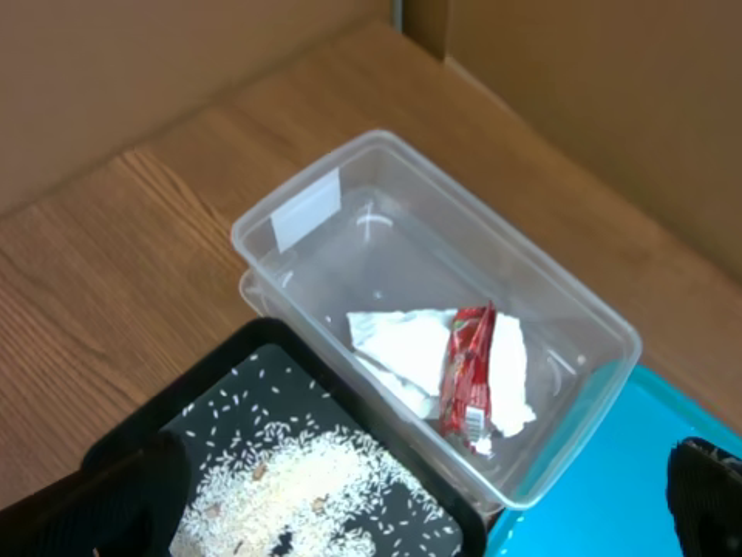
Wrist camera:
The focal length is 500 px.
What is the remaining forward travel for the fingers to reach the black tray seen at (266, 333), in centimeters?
31 cm
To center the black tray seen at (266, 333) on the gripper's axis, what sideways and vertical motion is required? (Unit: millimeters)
Left: 148 mm and down: 169 mm
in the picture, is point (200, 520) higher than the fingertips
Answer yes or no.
No
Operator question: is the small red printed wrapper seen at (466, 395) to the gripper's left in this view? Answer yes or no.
No
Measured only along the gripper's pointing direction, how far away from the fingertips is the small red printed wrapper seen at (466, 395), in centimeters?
27 cm
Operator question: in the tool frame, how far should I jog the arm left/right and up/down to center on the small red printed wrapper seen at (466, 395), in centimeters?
Right: 3 cm and down: 20 cm
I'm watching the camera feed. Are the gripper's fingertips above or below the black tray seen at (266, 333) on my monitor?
Below
